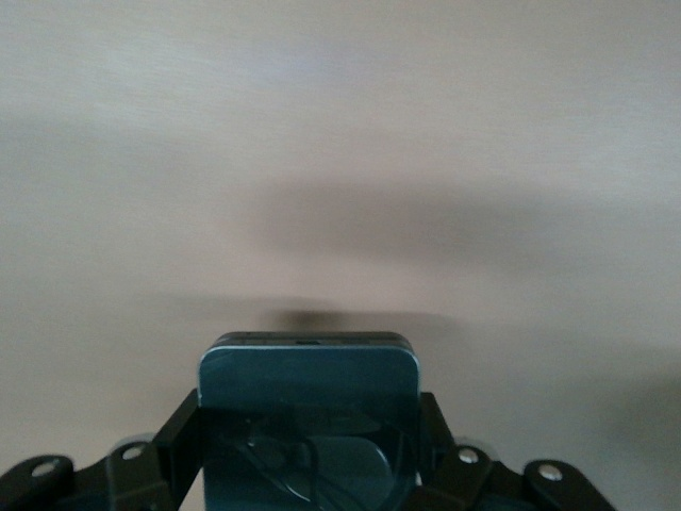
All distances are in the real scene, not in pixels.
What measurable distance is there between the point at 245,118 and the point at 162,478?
0.129 m

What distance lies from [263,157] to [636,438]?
0.223 m

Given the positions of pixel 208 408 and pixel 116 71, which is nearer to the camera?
pixel 208 408

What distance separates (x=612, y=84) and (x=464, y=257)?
0.089 m

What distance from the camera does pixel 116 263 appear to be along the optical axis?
0.595 ft

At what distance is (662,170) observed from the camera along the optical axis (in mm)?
170

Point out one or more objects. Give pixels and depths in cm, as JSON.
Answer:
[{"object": "black phone", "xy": [309, 411], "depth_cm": 13.2}]

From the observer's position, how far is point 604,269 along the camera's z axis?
18.1 cm

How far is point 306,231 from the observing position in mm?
177

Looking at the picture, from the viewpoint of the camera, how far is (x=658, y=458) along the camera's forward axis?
0.669ft

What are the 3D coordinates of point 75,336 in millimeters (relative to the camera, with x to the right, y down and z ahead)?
(-125, 37, 190)

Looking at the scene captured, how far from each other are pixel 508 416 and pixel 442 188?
0.380ft

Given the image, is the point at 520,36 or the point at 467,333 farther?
the point at 467,333

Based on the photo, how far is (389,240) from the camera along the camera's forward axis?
178 millimetres

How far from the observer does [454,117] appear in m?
0.166

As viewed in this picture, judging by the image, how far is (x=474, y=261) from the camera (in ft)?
0.592

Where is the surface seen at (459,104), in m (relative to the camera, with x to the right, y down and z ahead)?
(0.047, -0.061, 0.165)

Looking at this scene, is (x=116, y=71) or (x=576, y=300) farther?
(x=576, y=300)
